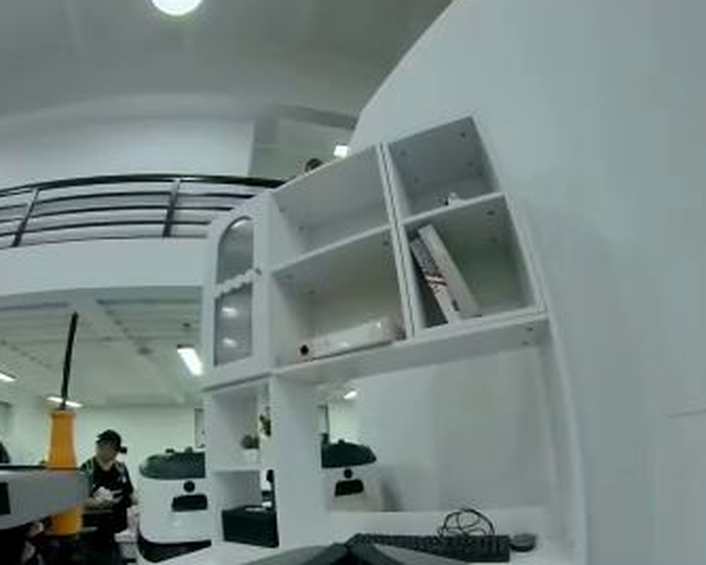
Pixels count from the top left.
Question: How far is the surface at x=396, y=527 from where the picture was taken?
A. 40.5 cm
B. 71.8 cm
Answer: B

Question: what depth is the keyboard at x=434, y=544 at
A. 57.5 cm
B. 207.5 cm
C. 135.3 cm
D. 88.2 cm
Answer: A

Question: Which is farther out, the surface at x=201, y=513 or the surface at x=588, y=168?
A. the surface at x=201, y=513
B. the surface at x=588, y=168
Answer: A

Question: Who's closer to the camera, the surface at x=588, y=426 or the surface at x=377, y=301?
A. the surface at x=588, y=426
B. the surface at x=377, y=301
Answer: A

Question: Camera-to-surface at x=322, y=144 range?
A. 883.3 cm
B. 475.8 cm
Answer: B

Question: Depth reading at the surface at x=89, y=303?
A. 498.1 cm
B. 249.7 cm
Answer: B

